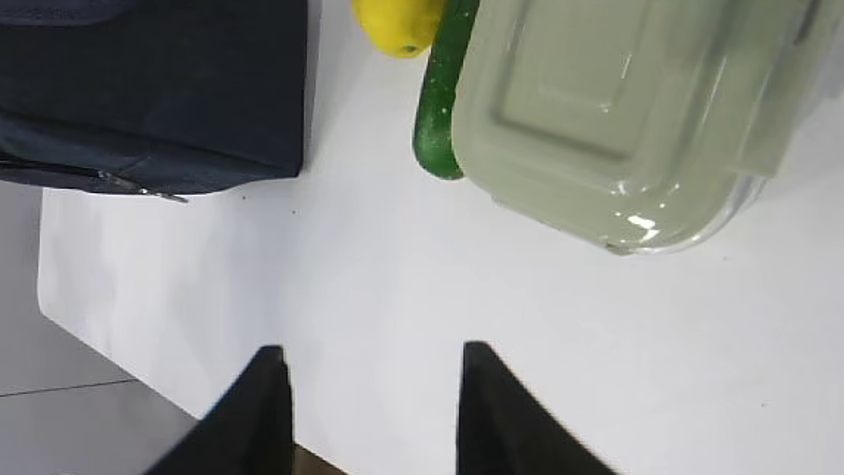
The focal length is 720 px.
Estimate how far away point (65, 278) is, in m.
0.745
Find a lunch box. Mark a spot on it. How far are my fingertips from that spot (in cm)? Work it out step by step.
Where the fingertips would meet: pixel (368, 392), depth ≈ 12.1 cm
Lunch box: pixel (621, 62), depth ≈ 20.1 cm
Forward = object depth − fingertip depth = 20.1 − 12.1 = 8.0 cm
Right of the fingertips ≈ 6.9 cm
Down from the fingertips ≈ -7.5 cm
Distance = √(forward² + right² + down²) = √(8.0² + 6.9² + (-7.5)²) = 13.0 cm
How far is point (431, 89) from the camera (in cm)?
28.1
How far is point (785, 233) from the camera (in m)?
0.222
